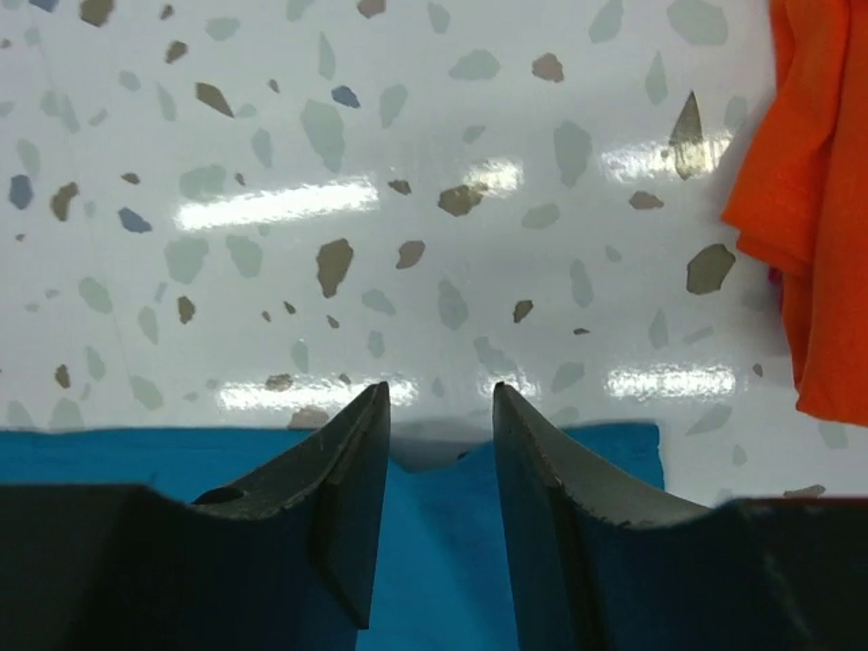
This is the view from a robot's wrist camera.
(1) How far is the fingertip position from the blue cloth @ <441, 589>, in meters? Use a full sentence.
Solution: The blue cloth @ <441, 589> lies roughly 0.139 m from the fingertips.
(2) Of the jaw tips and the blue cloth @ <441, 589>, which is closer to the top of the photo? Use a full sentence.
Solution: The jaw tips are nearer the top of the photo than the blue cloth @ <441, 589>.
